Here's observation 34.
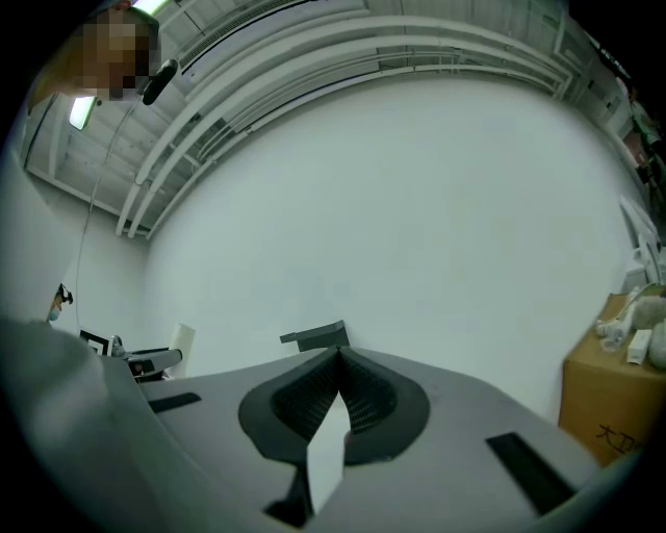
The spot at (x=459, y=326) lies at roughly 36.8 cm from the camera.
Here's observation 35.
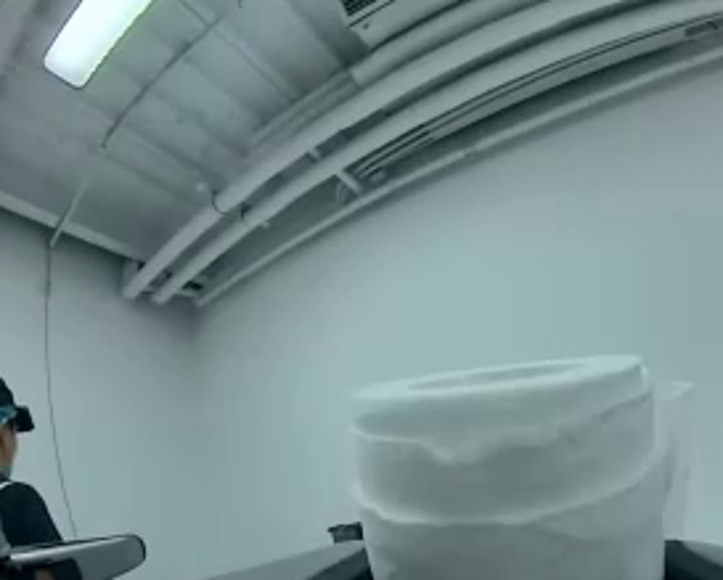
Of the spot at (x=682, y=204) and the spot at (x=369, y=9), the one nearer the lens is the spot at (x=682, y=204).
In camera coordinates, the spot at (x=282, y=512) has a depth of 198.0 cm.
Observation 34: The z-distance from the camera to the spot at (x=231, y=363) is 57.5 cm.
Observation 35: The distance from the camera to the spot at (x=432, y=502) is 7.1 cm.
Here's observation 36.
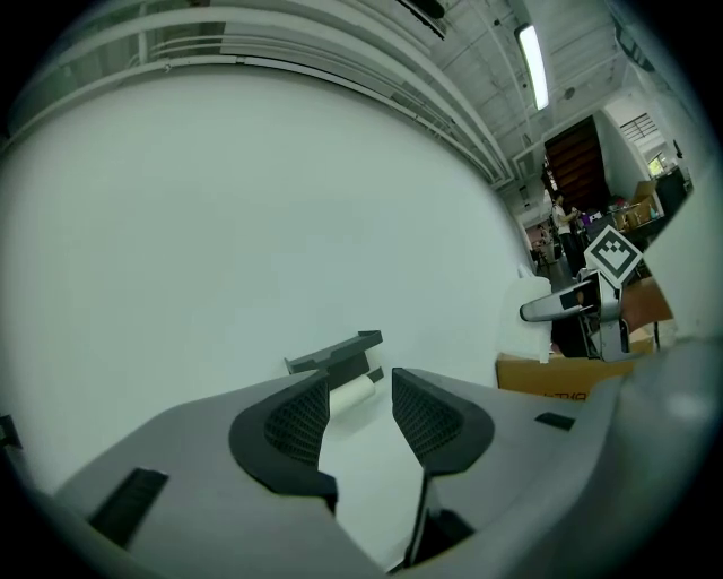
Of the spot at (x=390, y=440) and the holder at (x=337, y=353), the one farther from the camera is the spot at (x=390, y=440).
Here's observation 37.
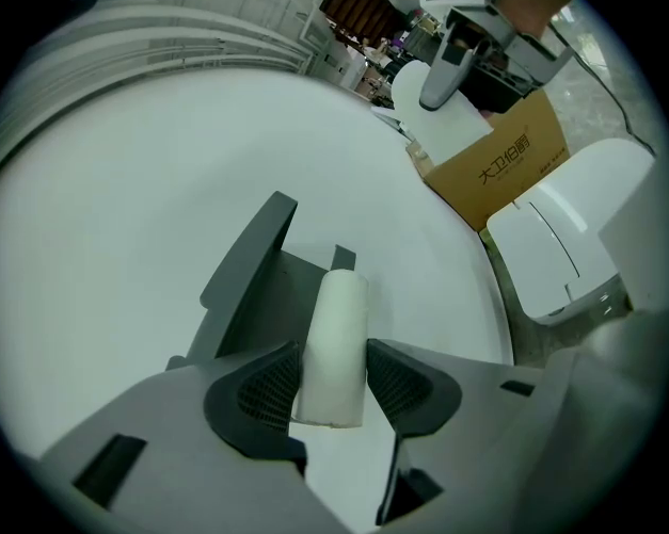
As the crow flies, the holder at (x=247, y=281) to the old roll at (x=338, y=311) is 5.8 cm.
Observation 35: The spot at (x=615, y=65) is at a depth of 149.1 cm.
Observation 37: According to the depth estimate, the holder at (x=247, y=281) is 8.3 cm from the camera.
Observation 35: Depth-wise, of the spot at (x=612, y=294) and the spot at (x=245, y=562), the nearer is the spot at (x=612, y=294).
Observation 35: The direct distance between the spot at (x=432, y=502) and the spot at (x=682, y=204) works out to 163.1 cm.
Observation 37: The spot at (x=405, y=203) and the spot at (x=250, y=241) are 51.2 cm apart.
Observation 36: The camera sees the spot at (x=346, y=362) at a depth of 36.1 cm.
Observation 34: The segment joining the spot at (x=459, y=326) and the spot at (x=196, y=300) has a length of 124.8 cm.
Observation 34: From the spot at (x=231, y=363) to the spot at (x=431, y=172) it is 117.0 cm.
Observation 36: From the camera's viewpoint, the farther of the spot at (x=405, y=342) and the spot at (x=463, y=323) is the spot at (x=463, y=323).
